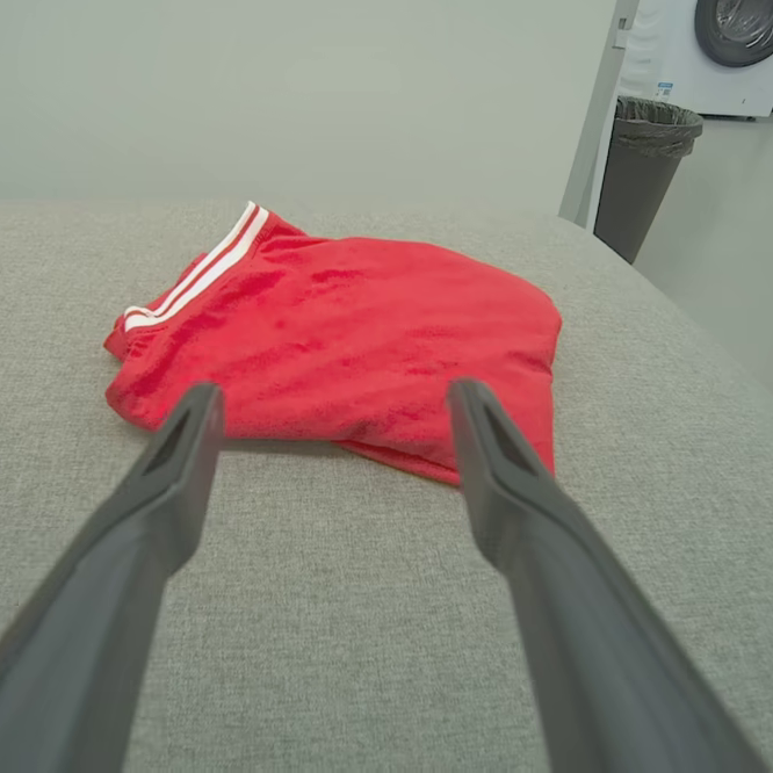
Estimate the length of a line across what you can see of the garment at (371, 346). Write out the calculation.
Physical size ≈ 19.8 cm
Opposite edges: (145, 306), (550, 379)
Size in the image = √((550 − 145)² + (379 − 306)²) = 412 px
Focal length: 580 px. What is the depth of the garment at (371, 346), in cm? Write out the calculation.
Depth = focal length × physical size / size in the image = 580 × 19.8 / 412 = 27.9 cm
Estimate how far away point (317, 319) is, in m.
0.28
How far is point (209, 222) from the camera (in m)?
0.42
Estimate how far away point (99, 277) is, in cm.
34.5
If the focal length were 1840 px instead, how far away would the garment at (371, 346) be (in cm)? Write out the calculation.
Depth = focal length × physical size / size in the image = 1840 × 19.8 / 412 = 88.4 cm
